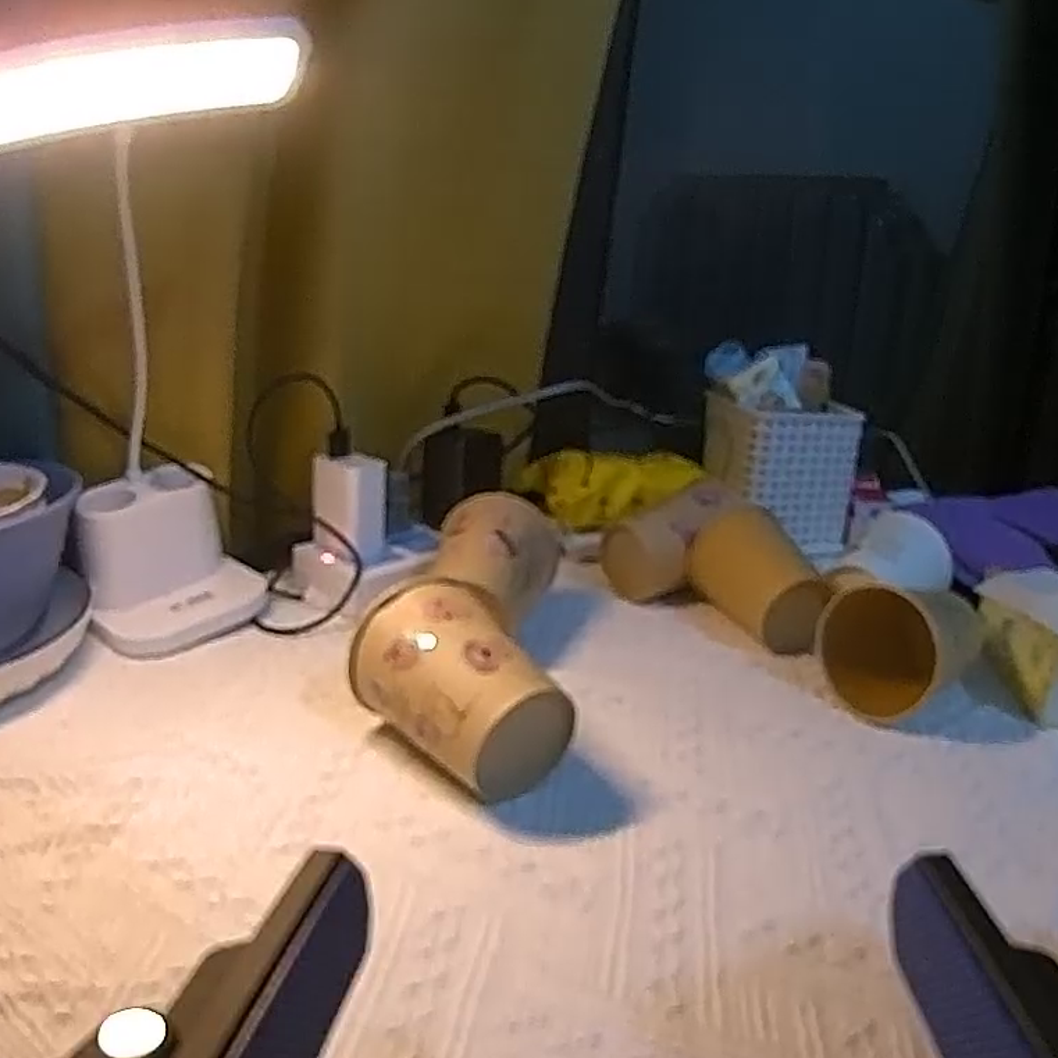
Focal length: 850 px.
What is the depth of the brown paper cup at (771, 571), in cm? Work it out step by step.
Actual size ≈ 5.9 cm
Edges: (727, 616), (797, 546)
Apparent size = sqrt((797 - 727)^2 + (616 - 546)^2) = 99 px
Distance from the camera = focal length * actual size / apparent size = 850 * 5.9 / 99 = 50.7 cm
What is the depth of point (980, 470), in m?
1.267
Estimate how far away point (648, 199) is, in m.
0.651
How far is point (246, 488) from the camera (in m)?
0.493
